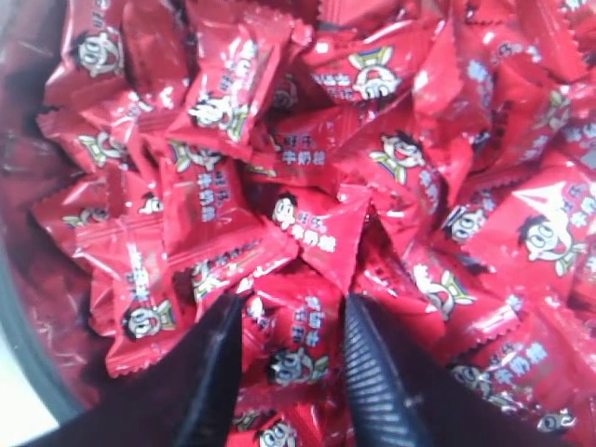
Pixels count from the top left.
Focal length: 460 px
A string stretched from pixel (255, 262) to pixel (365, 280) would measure 0.033 meters.
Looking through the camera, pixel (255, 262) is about 0.137 meters away.
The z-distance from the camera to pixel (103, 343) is 0.145 meters.
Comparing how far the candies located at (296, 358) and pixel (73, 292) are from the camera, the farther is pixel (73, 292).
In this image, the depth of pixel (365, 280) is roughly 0.127 meters.
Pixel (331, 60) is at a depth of 0.118 meters.
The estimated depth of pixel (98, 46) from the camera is 0.132 meters.
